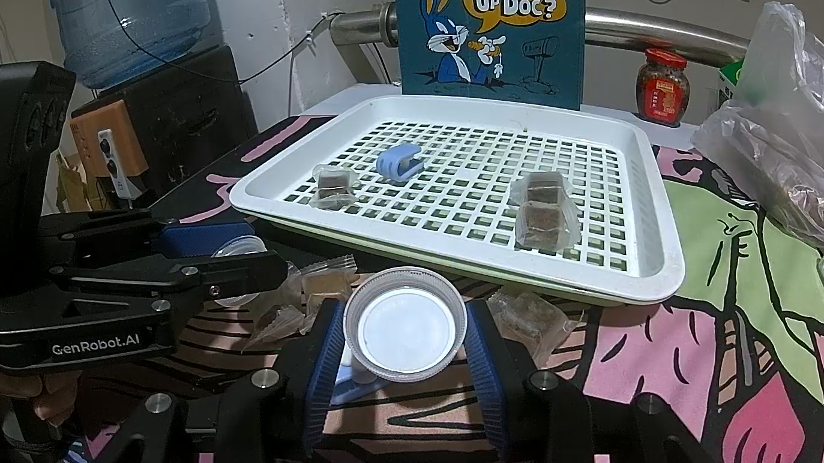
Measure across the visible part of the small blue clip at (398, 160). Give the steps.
Physical span ≈ 2.9 cm
Opposite edges: (393, 146), (407, 180)
Span in pixels = √((407 − 393)² + (180 − 146)²) = 37 px
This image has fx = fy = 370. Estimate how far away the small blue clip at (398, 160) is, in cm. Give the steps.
Depth = focal length × physical span ÷ span in pixels = 370 × 2.9 ÷ 37 = 29.0 cm
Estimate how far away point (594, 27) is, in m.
0.437
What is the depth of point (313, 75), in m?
0.585
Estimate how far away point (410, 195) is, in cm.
28.4
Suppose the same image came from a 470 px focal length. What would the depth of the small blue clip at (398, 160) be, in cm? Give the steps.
Depth = focal length × physical span ÷ span in pixels = 470 × 2.9 ÷ 37 = 36.8 cm
